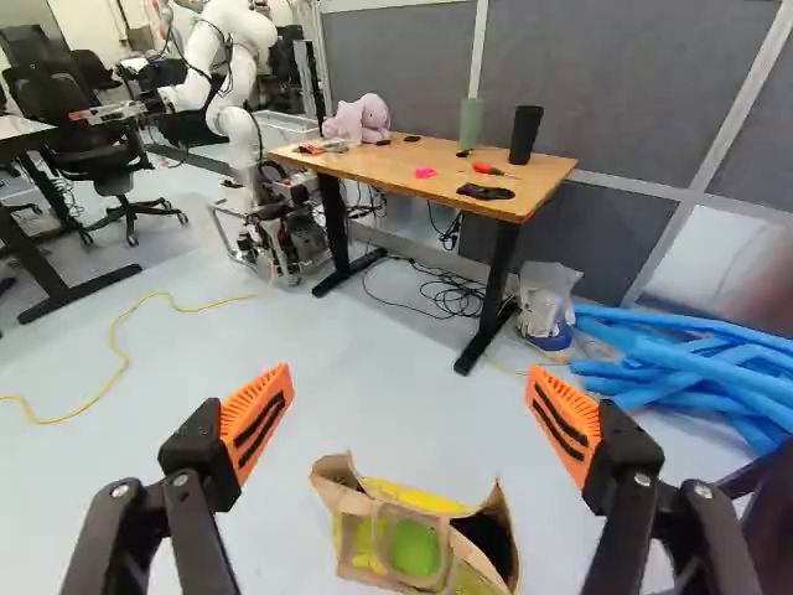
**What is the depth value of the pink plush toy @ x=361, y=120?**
112.0 centimetres

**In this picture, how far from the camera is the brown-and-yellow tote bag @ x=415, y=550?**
66.9 centimetres

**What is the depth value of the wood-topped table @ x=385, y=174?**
95.1 centimetres

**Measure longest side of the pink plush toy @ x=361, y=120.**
26.1 centimetres

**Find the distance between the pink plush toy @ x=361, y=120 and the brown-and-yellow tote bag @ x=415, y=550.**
135.9 centimetres

